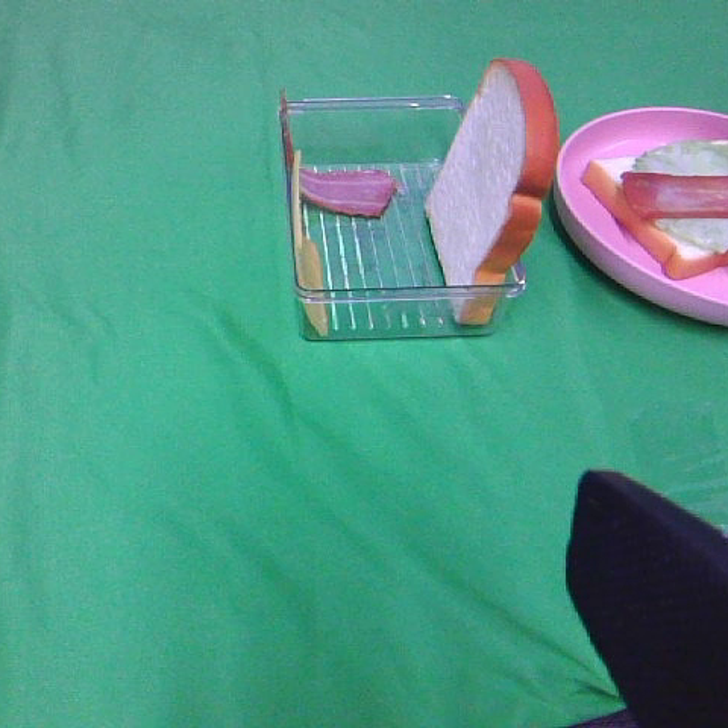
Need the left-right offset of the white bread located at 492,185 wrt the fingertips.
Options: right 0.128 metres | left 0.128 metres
right 0.128 metres
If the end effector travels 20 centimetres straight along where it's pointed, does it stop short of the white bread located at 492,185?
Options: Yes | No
Yes
